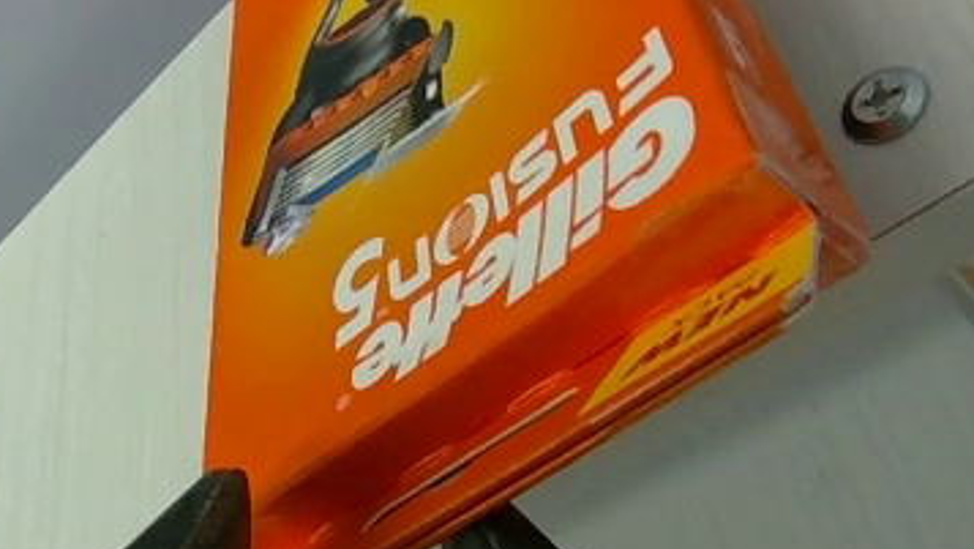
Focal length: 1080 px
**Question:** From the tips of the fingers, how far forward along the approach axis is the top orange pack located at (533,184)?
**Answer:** 1.3 cm

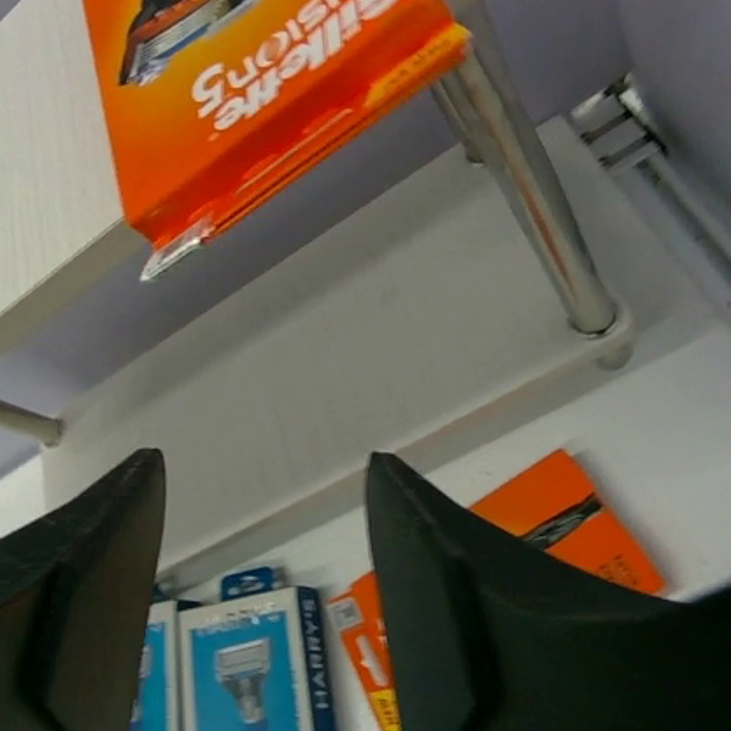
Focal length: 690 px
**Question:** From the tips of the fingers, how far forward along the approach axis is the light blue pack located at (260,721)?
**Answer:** 4.0 cm

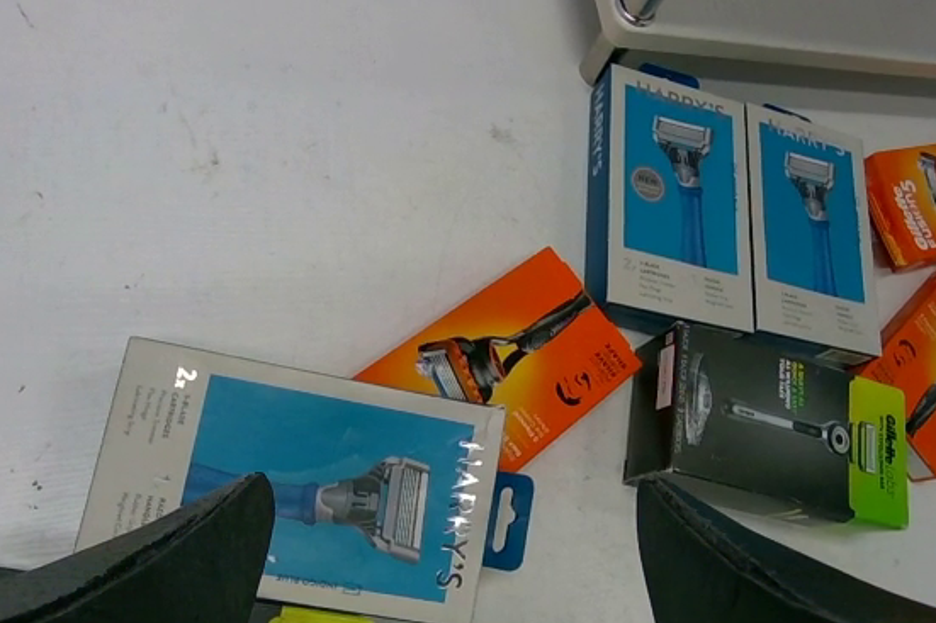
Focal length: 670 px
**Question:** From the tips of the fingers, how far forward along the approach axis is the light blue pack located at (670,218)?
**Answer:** 31.1 cm

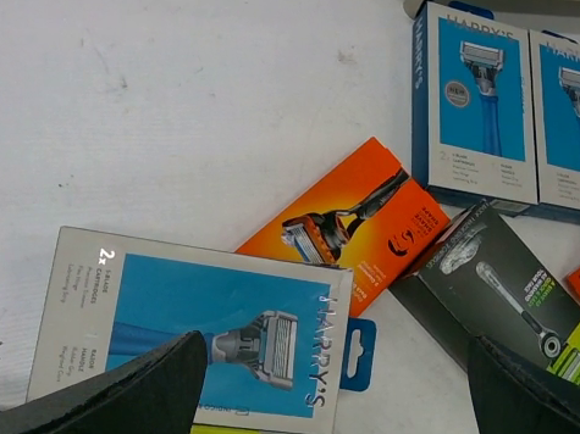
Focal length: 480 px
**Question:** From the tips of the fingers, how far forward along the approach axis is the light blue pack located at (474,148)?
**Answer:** 28.7 cm

